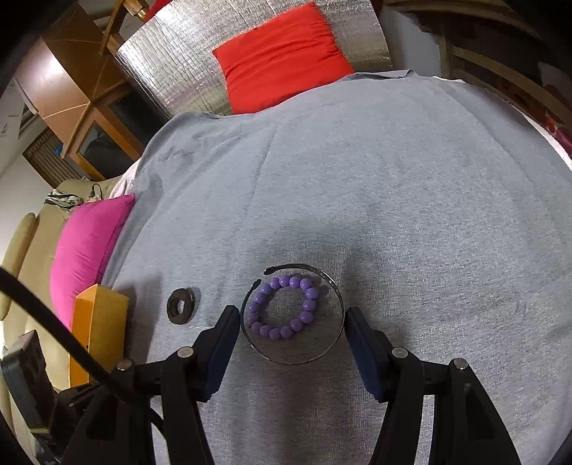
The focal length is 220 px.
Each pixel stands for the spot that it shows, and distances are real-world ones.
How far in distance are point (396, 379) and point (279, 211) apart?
7.60 inches

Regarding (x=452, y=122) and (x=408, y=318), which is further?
(x=452, y=122)

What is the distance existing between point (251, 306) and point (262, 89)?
62.8 cm

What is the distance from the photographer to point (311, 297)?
161mm

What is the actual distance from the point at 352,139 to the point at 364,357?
25.5cm

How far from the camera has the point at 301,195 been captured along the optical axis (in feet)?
0.746

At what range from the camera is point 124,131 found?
2.035 feet

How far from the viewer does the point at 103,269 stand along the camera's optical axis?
359mm

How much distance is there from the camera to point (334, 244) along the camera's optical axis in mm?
181

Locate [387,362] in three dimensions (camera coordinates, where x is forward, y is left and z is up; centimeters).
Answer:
(7.1, -3.8, -4.3)

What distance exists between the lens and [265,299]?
0.180 metres

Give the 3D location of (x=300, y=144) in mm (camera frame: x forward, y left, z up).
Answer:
(286, -16, 152)

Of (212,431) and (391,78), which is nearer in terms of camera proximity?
(212,431)

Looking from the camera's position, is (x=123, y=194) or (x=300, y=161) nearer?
(x=300, y=161)

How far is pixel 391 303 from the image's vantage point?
0.457 ft

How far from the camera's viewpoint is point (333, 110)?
1.027ft

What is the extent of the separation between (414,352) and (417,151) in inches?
7.98

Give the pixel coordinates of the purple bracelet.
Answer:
(284, 307)

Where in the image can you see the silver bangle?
(323,345)
